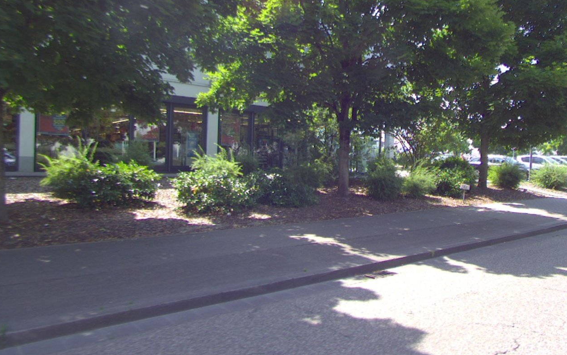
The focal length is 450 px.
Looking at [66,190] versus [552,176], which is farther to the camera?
[552,176]

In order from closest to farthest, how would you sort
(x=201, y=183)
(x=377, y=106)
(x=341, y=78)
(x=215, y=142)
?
(x=201, y=183) → (x=341, y=78) → (x=377, y=106) → (x=215, y=142)

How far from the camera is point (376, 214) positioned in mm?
11036

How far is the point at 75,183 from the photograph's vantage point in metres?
9.84

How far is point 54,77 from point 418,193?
35.6 feet

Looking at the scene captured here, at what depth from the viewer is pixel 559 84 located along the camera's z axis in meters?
14.0

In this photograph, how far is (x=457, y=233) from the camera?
8.94m

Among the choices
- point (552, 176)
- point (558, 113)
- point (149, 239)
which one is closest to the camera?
point (149, 239)

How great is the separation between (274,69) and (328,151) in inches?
261

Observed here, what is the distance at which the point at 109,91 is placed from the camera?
8.57 m

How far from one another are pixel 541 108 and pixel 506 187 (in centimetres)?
417

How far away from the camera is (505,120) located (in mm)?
16296

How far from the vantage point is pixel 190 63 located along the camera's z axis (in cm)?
1070

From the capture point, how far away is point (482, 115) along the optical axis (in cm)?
1820

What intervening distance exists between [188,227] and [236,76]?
490cm

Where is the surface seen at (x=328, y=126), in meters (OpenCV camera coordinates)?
(1.71, -1.84, 16.60)

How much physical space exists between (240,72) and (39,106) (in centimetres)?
471

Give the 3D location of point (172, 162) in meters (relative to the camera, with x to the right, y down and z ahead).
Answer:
(-4.81, -0.62, 19.87)

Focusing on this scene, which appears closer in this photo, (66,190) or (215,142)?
(66,190)

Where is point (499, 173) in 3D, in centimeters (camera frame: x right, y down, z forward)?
(920, -18, 1847)

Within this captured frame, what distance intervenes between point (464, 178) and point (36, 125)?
14546mm

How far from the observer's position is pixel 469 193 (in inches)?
618
